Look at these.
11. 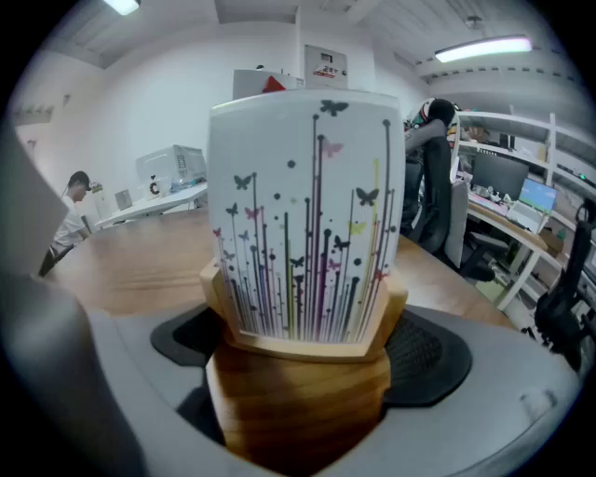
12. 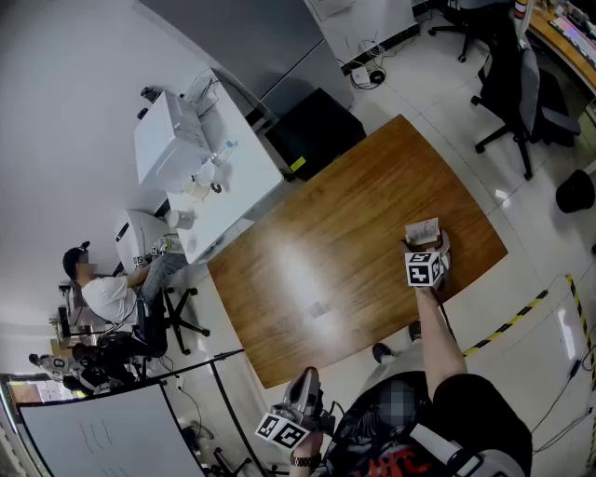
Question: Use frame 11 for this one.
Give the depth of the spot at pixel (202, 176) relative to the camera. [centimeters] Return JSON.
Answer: {"estimate_cm": 90.1}

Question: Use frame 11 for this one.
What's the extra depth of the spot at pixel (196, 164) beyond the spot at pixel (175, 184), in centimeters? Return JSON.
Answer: {"estimate_cm": 23.1}

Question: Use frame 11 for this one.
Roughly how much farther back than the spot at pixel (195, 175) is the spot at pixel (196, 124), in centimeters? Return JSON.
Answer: {"estimate_cm": 24.4}

